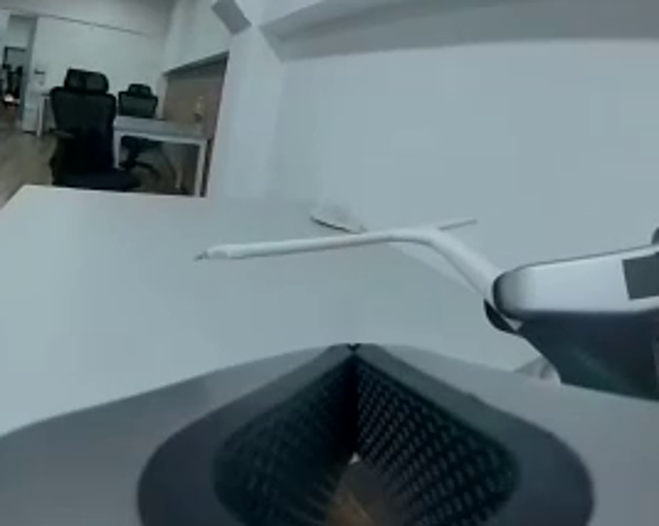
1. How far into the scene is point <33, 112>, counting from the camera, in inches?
171.5 in
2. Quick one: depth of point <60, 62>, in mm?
4218 mm
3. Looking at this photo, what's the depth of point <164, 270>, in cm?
70.1 cm
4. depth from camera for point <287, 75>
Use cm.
168.2 cm
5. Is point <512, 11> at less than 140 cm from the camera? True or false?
True
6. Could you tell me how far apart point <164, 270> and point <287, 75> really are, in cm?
136.0 cm
